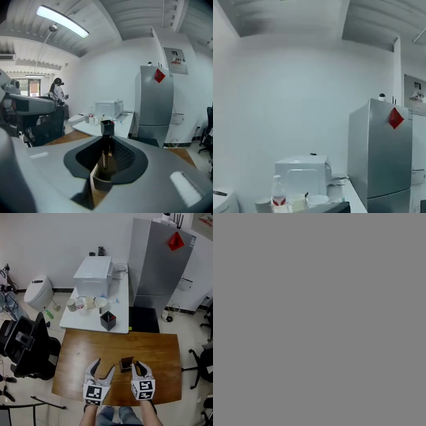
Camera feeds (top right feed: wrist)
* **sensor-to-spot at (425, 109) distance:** 1.25 metres
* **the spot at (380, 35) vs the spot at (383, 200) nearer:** The spot at (383, 200)
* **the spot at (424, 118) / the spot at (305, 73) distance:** 1.70 metres
